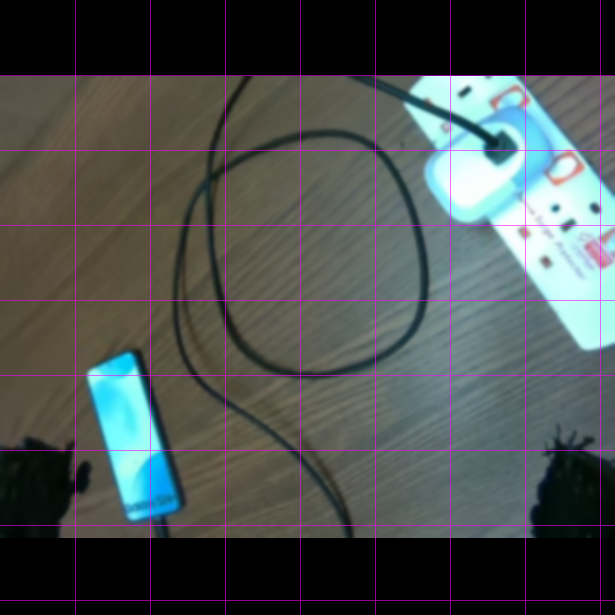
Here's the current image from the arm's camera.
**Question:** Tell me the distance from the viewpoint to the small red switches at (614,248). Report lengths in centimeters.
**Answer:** 28.4 cm

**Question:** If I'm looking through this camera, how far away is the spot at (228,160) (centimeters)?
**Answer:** 43.2 cm

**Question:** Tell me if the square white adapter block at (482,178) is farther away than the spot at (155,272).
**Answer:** no

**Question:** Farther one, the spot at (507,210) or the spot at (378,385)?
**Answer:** the spot at (378,385)

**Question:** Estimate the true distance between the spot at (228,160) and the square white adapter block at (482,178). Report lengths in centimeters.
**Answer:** 23.3 cm

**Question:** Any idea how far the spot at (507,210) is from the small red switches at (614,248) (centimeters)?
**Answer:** 6.4 cm

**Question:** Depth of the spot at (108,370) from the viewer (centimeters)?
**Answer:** 49.6 cm

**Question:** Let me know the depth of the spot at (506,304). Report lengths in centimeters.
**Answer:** 33.6 cm

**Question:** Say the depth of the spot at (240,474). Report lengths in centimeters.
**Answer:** 44.0 cm

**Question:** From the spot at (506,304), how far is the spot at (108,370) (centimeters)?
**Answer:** 37.7 cm

